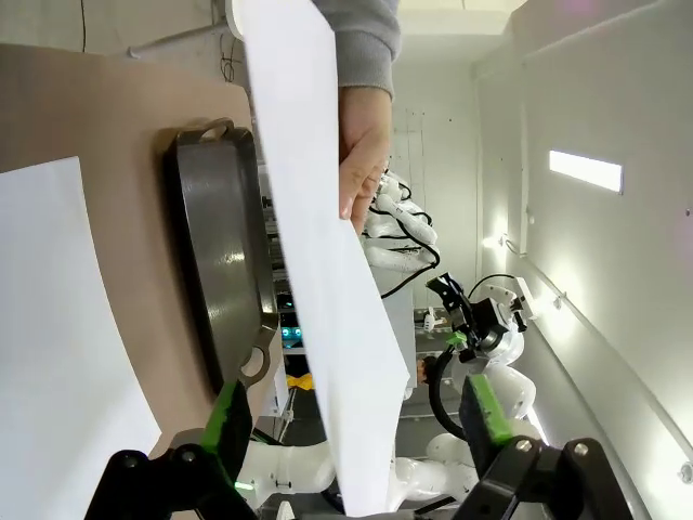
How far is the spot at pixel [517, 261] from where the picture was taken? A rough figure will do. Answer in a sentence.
The spot at pixel [517, 261] lies at roughly 419 centimeters from the camera.
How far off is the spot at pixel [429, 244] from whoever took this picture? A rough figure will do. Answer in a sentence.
The spot at pixel [429, 244] appears at a camera distance of 225 centimeters.
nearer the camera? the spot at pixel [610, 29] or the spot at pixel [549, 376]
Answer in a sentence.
Weighing the spot at pixel [610, 29] against the spot at pixel [549, 376] for camera distance, the nearer is the spot at pixel [610, 29].
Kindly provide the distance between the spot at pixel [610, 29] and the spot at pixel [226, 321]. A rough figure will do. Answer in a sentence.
The estimated distance from the spot at pixel [226, 321] to the spot at pixel [610, 29] is 277 centimeters.
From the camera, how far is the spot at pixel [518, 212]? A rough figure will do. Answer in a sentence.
Looking through the camera, the spot at pixel [518, 212] is about 401 centimeters away.
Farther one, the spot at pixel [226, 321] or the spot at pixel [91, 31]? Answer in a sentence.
Comparing the spot at pixel [226, 321] with the spot at pixel [91, 31], the object at greater depth is the spot at pixel [91, 31].
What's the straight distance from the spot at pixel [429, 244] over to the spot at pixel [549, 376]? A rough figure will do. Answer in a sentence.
The spot at pixel [549, 376] lies at a distance from the spot at pixel [429, 244] of about 224 centimeters.
